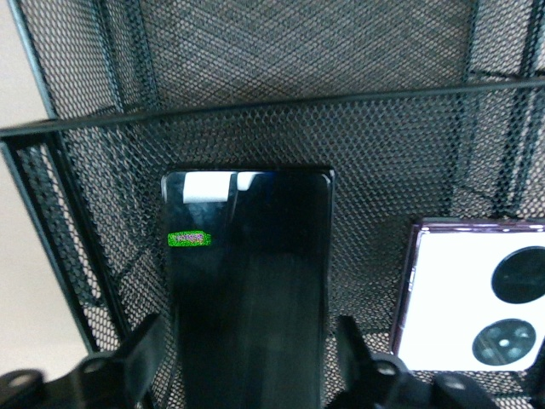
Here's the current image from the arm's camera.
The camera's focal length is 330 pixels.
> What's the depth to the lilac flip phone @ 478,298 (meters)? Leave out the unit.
0.156
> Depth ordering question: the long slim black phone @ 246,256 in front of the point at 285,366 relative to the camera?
Yep
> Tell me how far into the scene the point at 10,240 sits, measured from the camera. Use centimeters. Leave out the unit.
28.8
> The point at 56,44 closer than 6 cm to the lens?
Nope
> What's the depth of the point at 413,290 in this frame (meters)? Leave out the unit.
0.156
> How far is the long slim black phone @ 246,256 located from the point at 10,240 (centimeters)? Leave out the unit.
26.2
